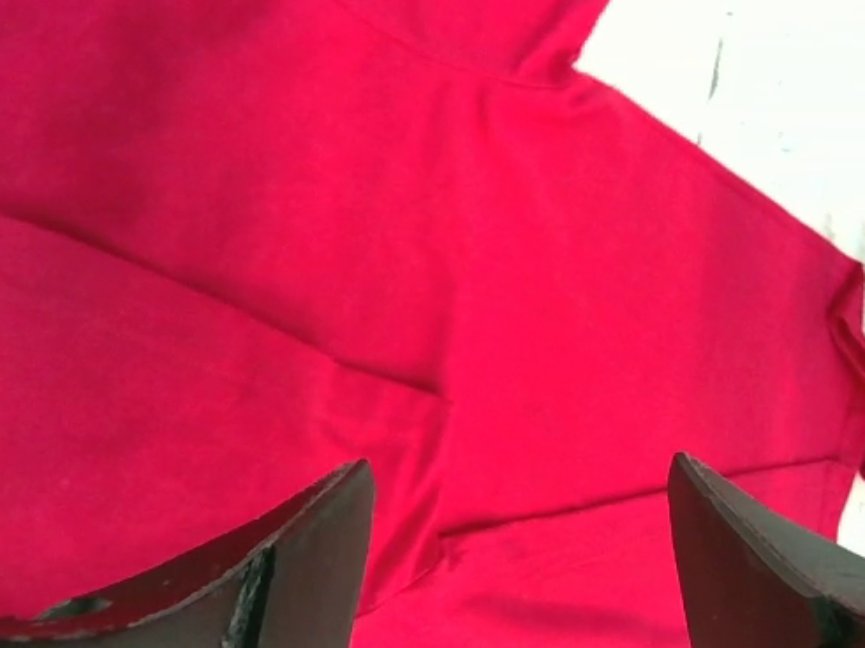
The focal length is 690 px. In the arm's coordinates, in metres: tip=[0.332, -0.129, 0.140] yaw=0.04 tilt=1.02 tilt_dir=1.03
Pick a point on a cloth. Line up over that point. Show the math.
Cloth: pixel (296, 219)
Spot straight below the gripper: (283, 418)
Offset right in the picture ≈ 0.007 m
Offset up in the picture ≈ 0.070 m
Picture right, in the arm's axes = (cos(yaw), sin(yaw)) = (cos(0.04), sin(0.04)) = (0.999, 0.040)
Picture up, in the arm's axes = (-sin(yaw), cos(yaw)) = (-0.040, 0.999)
Move = offset right × picture right + offset up × picture up = 0.007 × (0.999, 0.040) + 0.070 × (-0.040, 0.999) = (0.004, 0.070) m
Target = tip + move = (0.332, -0.129) + (0.004, 0.070) = (0.336, -0.059) m
Distance to move = √(0.004² + 0.070²) = 0.070 m
Lined up to begin with (within 0.02 m)? 0.070 ≥ 0.02, so no
